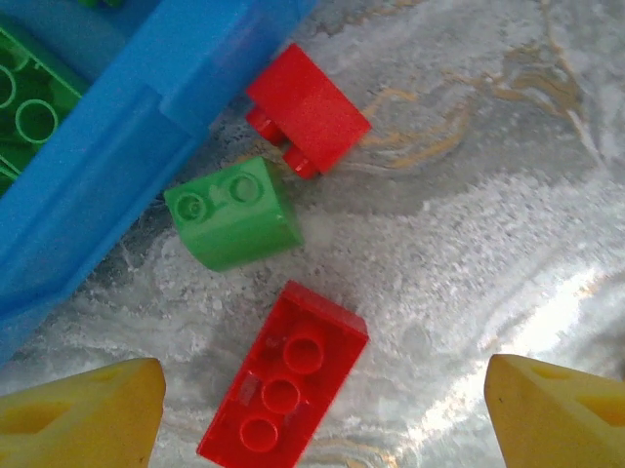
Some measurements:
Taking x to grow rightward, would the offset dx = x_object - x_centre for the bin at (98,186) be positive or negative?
Negative
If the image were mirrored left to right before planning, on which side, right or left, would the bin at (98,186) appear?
Right
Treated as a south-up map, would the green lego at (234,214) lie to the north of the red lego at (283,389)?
No
